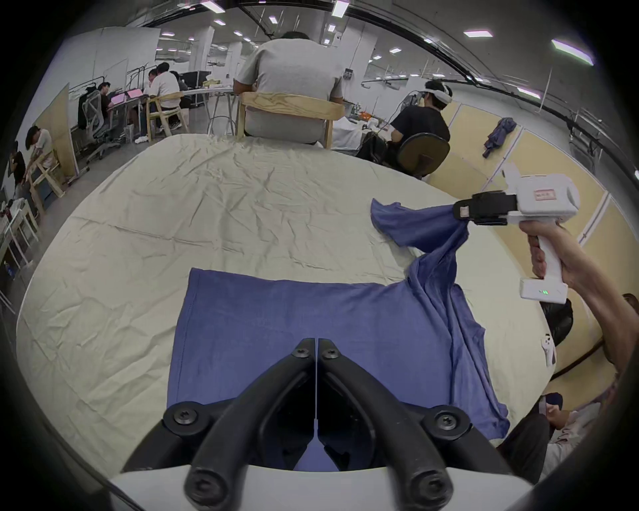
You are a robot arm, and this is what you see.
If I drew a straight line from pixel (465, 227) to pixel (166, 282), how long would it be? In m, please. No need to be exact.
0.52 m
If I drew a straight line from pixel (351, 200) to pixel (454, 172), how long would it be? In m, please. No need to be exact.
1.92 m
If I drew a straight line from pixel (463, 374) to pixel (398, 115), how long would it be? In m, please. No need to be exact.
1.60 m
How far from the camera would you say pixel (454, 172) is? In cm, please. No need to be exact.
160 cm
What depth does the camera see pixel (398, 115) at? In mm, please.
1109 mm
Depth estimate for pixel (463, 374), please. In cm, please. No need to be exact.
23 cm
